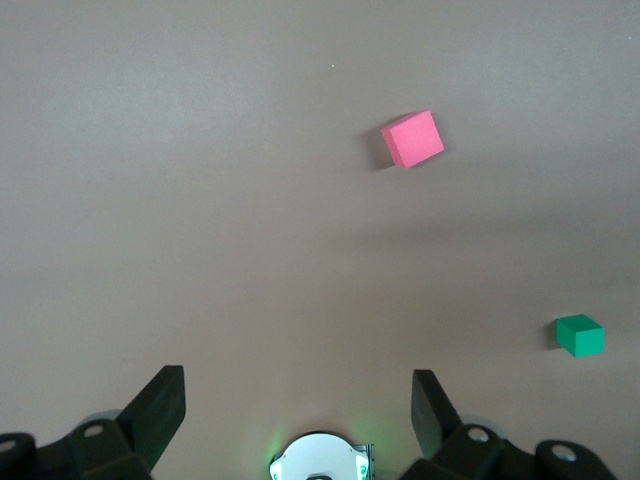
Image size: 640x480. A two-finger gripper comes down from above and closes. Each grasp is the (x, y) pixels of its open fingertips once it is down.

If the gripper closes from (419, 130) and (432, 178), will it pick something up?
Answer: No

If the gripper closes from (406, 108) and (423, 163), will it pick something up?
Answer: Yes

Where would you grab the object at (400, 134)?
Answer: [[396, 114], [416, 167]]

